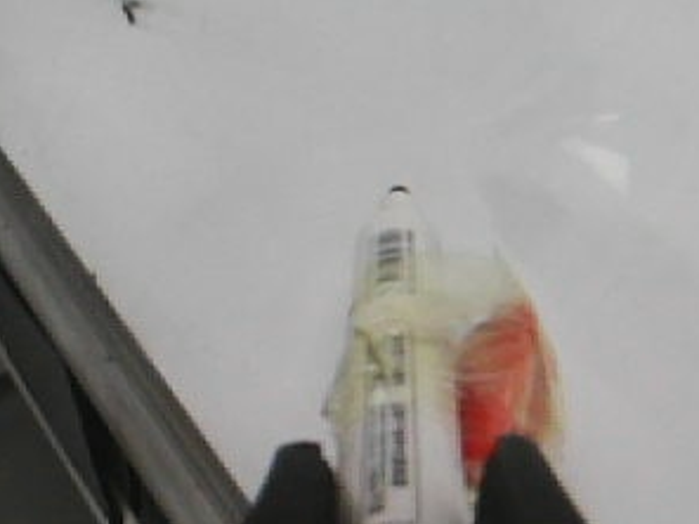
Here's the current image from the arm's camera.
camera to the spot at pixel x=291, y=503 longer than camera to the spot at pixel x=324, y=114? no
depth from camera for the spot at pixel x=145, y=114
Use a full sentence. The image puts the spot at pixel x=145, y=114 at a depth of 0.326 m.
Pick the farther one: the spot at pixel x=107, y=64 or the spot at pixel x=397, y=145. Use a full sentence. Depth comparison of the spot at pixel x=107, y=64 and the spot at pixel x=397, y=145: the farther is the spot at pixel x=107, y=64.
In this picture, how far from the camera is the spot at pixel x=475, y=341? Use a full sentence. The spot at pixel x=475, y=341 sits 0.145 m from the camera.
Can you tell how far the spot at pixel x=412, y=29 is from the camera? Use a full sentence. The z-distance from the camera to the spot at pixel x=412, y=29 is 0.274 m.
